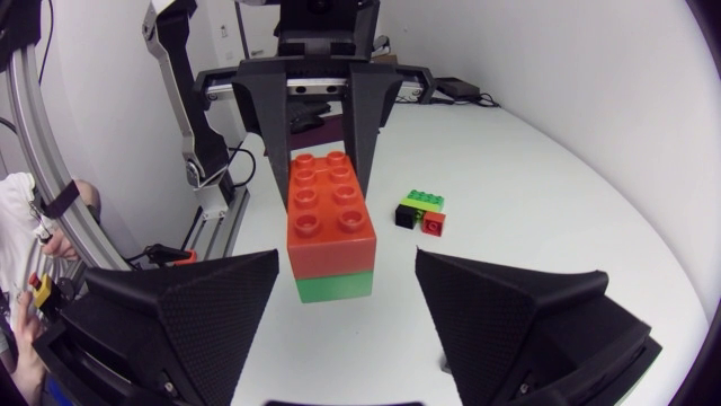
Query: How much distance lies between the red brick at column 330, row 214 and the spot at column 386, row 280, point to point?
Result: 11 inches.
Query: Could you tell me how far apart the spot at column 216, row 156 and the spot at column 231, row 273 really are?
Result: 16 inches.
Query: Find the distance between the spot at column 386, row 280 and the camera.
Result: 13 inches.
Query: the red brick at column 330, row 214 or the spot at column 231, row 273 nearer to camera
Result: The spot at column 231, row 273.
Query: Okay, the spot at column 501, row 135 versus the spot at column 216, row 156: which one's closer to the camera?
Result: The spot at column 216, row 156.
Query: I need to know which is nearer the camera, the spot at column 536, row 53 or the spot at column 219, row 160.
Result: The spot at column 219, row 160.
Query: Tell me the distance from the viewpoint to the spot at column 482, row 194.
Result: 18 inches.
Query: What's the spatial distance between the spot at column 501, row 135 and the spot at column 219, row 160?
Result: 29 inches.
